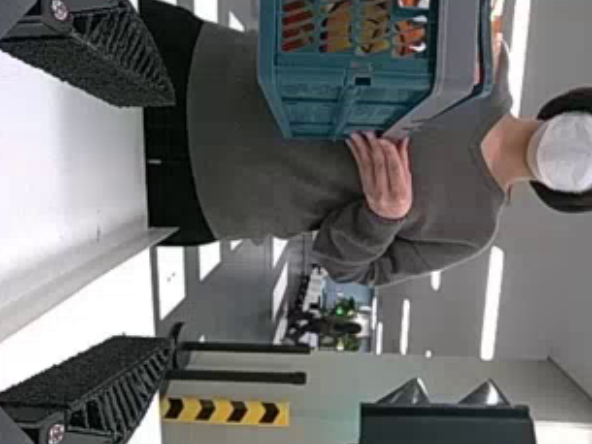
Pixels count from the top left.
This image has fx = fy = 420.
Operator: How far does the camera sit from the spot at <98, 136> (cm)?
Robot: Relative to the camera, the spot at <98, 136> sits at a depth of 56.6 cm.
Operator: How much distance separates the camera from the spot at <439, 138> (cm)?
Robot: The spot at <439, 138> is at a depth of 71.3 cm.
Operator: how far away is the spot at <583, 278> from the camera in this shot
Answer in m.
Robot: The spot at <583, 278> lies at roughly 2.724 m from the camera.
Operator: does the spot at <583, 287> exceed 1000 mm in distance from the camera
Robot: Yes.
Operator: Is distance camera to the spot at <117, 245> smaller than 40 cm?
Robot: No.
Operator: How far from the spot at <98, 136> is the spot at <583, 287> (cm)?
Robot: Measured in 3D, the distance from the spot at <583, 287> to the spot at <98, 136> is 314.3 cm.
